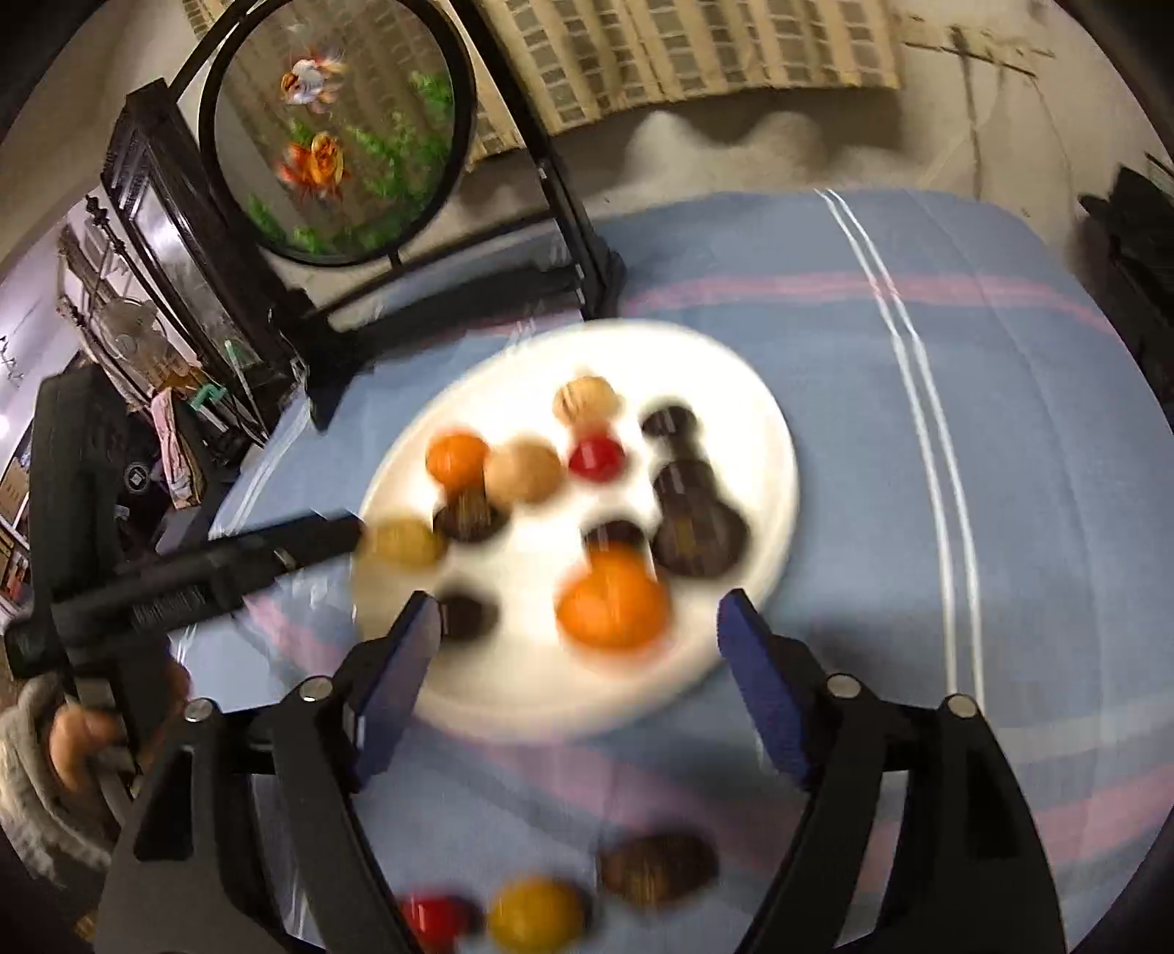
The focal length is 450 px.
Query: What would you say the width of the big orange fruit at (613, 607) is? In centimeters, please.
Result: 4.3 centimeters
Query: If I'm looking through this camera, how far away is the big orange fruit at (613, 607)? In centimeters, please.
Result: 16.4 centimeters
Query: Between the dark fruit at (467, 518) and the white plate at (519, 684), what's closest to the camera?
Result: the white plate
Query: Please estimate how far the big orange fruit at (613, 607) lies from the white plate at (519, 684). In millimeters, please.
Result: 69 millimeters
